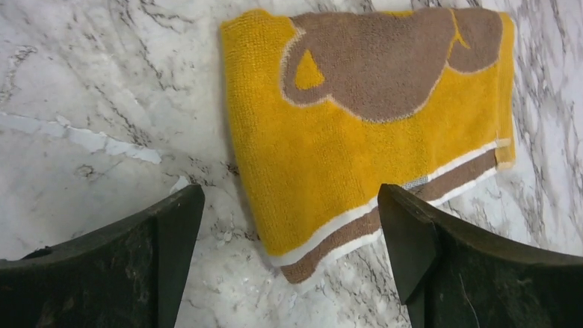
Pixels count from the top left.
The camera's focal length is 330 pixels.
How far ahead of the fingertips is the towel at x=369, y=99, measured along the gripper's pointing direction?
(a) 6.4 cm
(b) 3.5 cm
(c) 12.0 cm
a
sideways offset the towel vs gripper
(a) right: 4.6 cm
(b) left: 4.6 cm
a
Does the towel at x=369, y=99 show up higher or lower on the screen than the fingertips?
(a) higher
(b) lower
a
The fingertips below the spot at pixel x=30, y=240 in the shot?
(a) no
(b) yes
a
